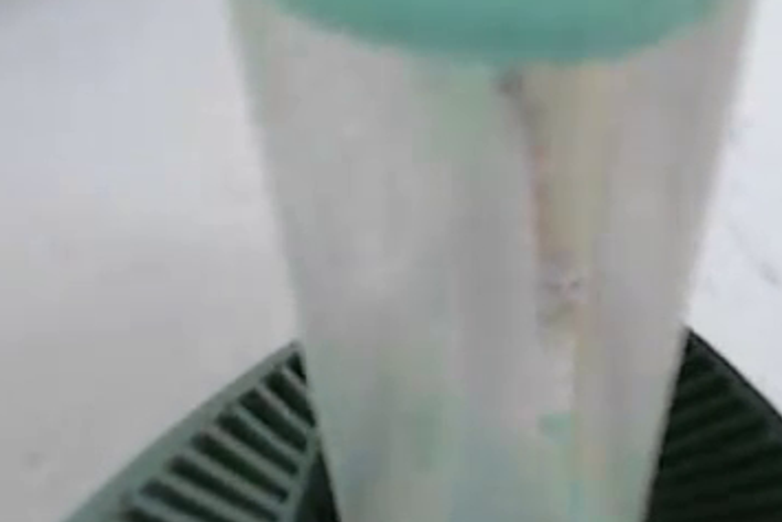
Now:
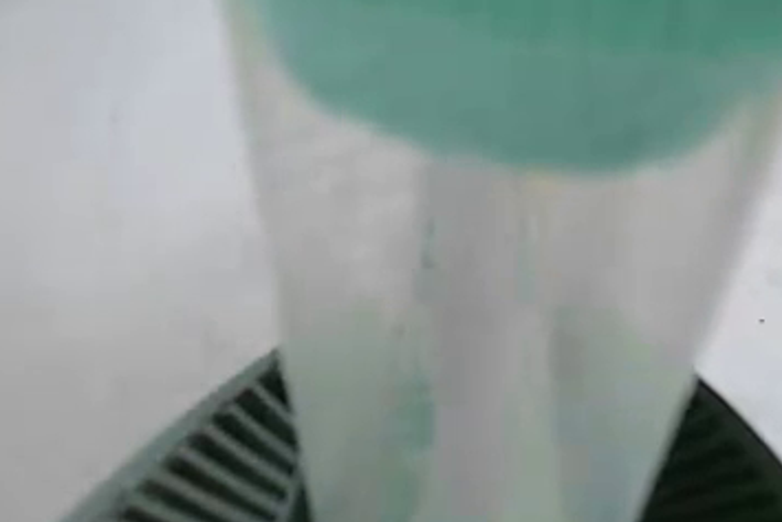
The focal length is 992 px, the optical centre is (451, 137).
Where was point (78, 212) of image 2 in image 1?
[233, 178]
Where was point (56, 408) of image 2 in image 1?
[190, 364]
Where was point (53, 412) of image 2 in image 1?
[188, 368]
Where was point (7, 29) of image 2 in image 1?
out of view
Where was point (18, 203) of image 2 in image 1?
[177, 159]
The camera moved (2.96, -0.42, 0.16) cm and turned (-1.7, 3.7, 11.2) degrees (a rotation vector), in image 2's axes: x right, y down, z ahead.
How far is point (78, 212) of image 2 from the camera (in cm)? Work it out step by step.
In image 1: (233, 178)
Lens distortion: small
Without the rotation = (233, 178) rotated by (1.7, -3.7, -11.2) degrees = (175, 198)
Parallax in x = 175 - 78 = 97 px
Pixels from centre = 175 - 451 = -276 px
Depth = (focal length * move right - pixels from centre * move ahead) / parallax = (992 * 2.96 - (-276) * 0.16) / 97 = (2936.32 - (-44.16)) / 97 = 2980.48 / 97 = 30.7 cm
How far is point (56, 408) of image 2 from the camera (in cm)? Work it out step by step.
In image 1: (190, 364)
Lens distortion: small
Without the rotation = (190, 364) rotated by (1.7, -3.7, -11.2) degrees = (170, 390)
Parallax in x = 170 - 56 = 114 px
Pixels from centre = 170 - 451 = -281 px
Depth = (focal length * move right - pixels from centre * move ahead) / parallax = (992 * 2.96 - (-281) * 0.16) / 114 = (2936.32 - (-44.96)) / 114 = 2981.28 / 114 = 26.2 cm
